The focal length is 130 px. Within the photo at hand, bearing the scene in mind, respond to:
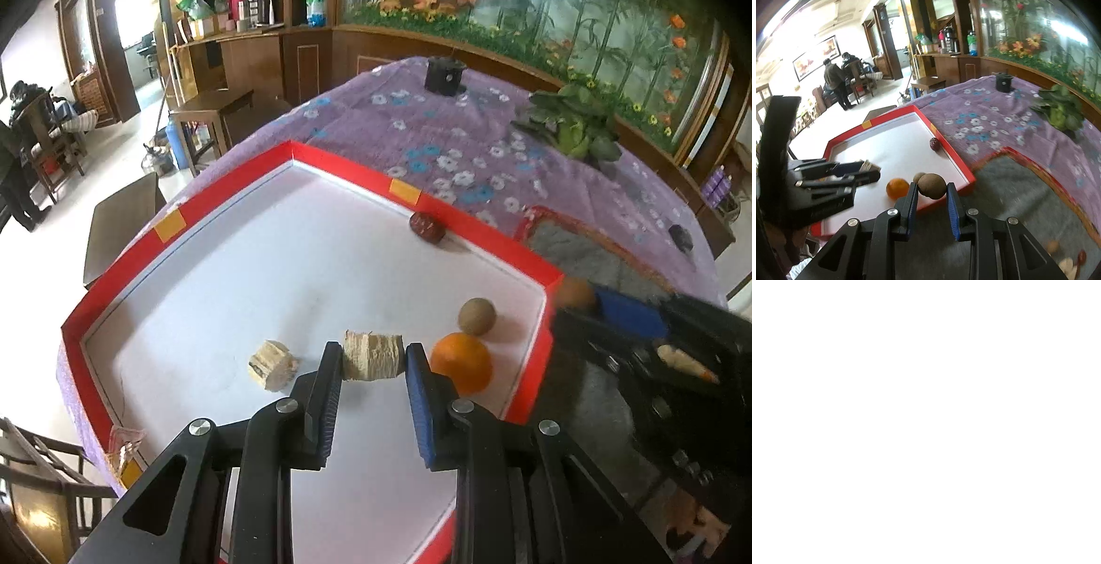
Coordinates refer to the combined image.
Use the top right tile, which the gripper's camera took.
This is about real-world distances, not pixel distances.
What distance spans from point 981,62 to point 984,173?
1.413 meters

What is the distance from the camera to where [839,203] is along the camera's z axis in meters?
0.086

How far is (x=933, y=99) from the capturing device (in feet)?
1.256

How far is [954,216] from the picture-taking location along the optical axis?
7.4 cm

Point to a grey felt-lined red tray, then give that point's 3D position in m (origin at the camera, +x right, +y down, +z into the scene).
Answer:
(1025,163), at (0.162, 0.018, 0.182)

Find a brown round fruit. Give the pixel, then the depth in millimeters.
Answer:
[931, 185], 112 millimeters

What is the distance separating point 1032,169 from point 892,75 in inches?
152.50

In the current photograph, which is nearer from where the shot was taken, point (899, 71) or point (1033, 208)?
point (1033, 208)

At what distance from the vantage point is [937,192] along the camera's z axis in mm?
111

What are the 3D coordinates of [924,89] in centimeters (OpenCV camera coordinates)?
(-6.0, -69.2, 131.2)

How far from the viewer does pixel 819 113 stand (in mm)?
2918

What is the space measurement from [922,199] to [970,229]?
0.392ft

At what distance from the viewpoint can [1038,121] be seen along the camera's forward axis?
258 millimetres

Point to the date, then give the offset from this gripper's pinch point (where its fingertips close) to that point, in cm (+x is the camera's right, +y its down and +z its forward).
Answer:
(934, 143), offset (0.7, -5.2, 10.1)

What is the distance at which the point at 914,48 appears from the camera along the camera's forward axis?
1.539 metres

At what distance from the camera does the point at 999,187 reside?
17.3cm

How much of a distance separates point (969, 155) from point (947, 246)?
0.509 feet

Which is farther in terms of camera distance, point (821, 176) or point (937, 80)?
point (937, 80)

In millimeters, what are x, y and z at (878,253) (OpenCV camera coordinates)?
(-22, 44, 43)

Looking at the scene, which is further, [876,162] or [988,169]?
[876,162]
